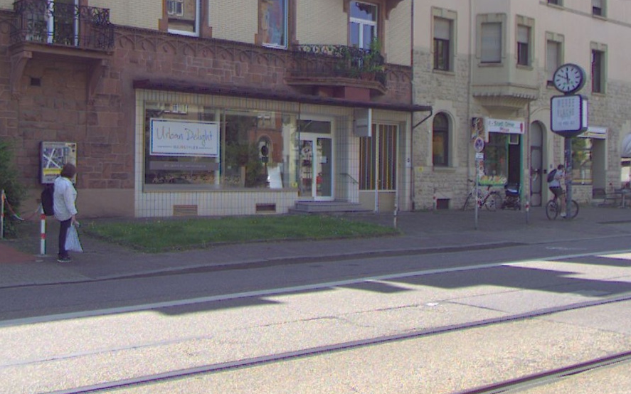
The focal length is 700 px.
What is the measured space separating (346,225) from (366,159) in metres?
9.04

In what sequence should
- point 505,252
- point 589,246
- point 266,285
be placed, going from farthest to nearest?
point 589,246
point 505,252
point 266,285

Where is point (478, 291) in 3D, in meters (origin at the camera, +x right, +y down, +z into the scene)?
(1.96, 1.12, 9.26)

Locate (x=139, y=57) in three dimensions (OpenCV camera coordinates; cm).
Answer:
(-483, -369, 1871)

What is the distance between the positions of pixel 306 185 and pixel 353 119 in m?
2.70

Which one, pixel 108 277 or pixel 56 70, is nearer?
pixel 108 277

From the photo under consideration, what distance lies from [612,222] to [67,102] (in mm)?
17808

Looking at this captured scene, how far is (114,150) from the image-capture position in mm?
18302

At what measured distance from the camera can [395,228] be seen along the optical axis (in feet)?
58.2

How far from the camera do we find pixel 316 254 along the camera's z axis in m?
13.5

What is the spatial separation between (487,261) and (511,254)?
4.35 ft

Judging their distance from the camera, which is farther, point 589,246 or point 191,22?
point 191,22

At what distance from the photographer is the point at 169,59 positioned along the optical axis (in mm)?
19391

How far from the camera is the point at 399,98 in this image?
26.2m

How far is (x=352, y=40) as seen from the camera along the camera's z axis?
2385 cm

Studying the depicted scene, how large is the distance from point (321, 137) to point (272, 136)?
295 cm

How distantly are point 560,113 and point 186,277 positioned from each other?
18.9 metres

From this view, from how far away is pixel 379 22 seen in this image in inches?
1000

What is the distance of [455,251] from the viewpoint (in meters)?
14.5

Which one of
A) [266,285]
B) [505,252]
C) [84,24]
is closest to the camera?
[266,285]

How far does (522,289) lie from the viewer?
9.57 metres

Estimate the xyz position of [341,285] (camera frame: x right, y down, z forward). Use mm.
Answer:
(300, 1120, 9519)

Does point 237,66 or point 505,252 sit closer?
point 505,252
